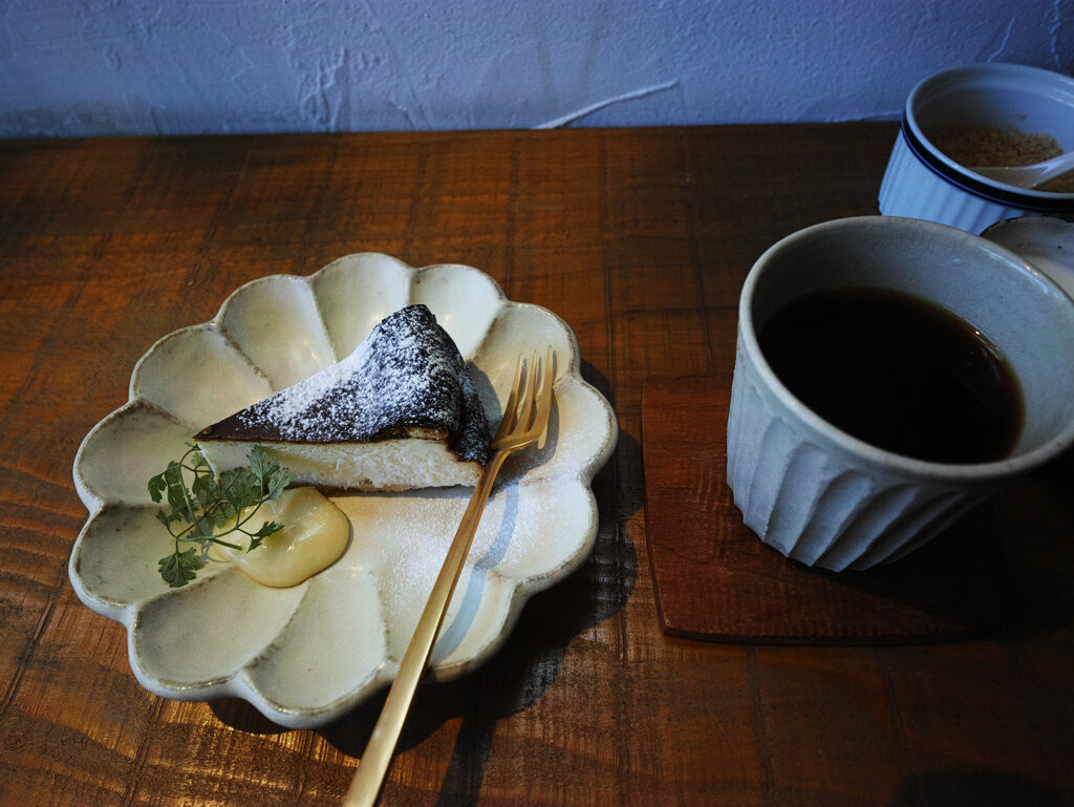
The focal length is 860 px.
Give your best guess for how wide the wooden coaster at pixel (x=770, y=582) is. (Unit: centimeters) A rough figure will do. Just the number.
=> 10
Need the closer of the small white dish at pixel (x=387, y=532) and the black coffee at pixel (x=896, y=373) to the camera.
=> black coffee
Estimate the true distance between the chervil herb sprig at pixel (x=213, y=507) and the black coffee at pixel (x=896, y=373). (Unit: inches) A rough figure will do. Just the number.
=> 8
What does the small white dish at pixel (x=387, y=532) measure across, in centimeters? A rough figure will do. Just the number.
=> 17
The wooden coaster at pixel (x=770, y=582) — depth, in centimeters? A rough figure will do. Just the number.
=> 24
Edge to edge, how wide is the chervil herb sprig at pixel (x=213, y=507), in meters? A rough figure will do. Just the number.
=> 0.05
